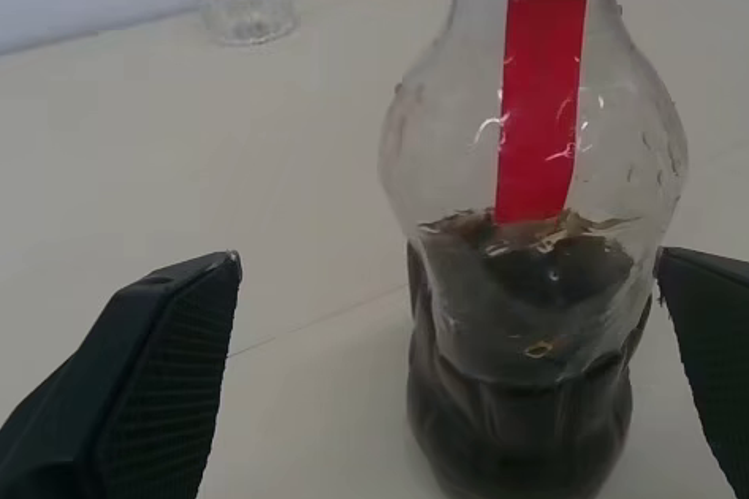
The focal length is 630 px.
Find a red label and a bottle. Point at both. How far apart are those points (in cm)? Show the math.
Red label: at (545, 40), depth ≈ 9.2 cm
Bottle: at (534, 148), depth ≈ 10.2 cm
Gap across the image ≈ 1.5 cm
Depth gap = 10.2 - 9.2 = 1.0 cm
Distance = √(gap across the image² + depth gap²) = √(1.5² + 1.0²) = 1.8 cm
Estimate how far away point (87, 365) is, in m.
0.066
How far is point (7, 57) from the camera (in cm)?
47.1
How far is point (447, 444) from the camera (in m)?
0.159
